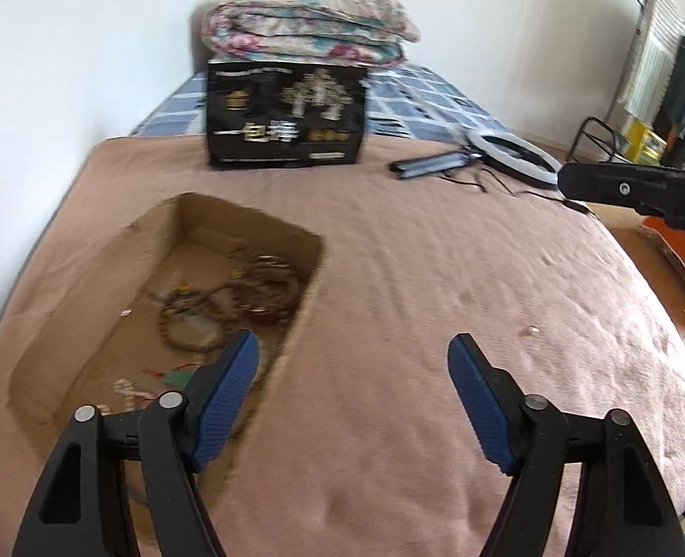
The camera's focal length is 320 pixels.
How far does the pinkish-brown blanket seen at <427, 289> lie from the point of view of this shot?
A) 8 centimetres B) 13 centimetres C) 32 centimetres D) 21 centimetres
Answer: C
Please determine how far apart the shallow open cardboard box seen at <89, 310> and the pinkish-brown blanket seen at <427, 289> are.
A) 32 centimetres B) 4 centimetres C) 8 centimetres D) 16 centimetres
Answer: A
distance from the point at <324, 386> to the point at <94, 206>?
A) 19 centimetres B) 38 centimetres C) 27 centimetres
Answer: B
